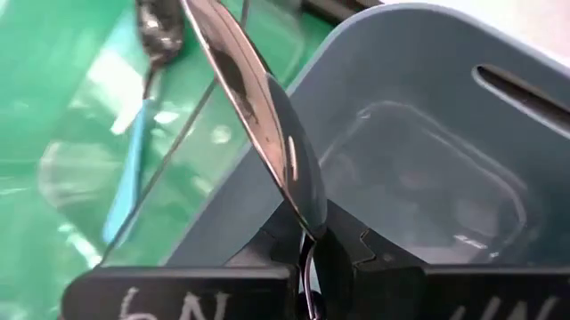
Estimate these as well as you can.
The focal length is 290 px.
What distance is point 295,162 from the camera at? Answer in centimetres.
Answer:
Maybe 7 centimetres.
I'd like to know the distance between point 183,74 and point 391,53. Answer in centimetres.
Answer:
My estimate is 15 centimetres.
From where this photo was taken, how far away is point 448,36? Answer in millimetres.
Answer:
104 millimetres or so.
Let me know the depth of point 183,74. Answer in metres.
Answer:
I'd estimate 0.21 metres.
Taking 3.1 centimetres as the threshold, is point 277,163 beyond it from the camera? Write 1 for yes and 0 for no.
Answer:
1
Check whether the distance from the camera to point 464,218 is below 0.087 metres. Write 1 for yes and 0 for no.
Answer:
0
